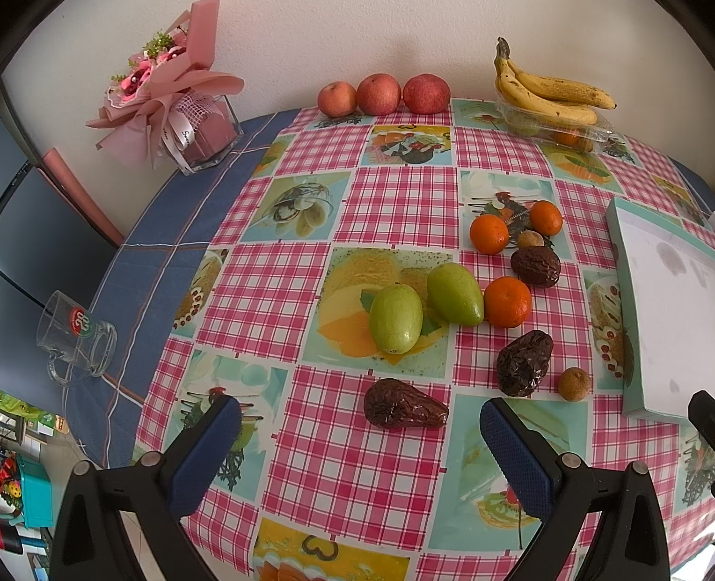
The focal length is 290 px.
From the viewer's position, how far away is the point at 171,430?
207mm

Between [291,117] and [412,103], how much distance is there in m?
0.25

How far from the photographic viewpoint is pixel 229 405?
3.53 inches

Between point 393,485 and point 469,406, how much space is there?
7.5 cm

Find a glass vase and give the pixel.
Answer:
(185, 101)

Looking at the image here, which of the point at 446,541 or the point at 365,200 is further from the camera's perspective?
the point at 365,200

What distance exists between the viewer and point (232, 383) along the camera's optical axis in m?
0.22

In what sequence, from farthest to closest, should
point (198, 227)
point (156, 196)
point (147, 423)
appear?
point (156, 196)
point (198, 227)
point (147, 423)

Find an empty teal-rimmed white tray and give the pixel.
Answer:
(623, 265)

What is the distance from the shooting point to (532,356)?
0.16 metres

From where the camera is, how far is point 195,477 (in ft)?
0.20

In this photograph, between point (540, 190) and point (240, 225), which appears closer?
point (540, 190)

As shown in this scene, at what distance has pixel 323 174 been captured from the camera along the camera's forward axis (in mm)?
345

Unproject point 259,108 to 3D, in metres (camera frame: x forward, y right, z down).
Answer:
(0.522, -0.217, -0.411)

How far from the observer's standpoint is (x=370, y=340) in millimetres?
220

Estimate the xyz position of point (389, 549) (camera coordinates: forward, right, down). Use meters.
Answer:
(0.131, 0.021, 0.169)

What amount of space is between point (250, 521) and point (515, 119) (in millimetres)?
530

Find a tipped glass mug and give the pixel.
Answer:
[75,335]

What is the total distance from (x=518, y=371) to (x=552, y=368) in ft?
0.17

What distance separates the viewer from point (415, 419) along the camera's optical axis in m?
0.16
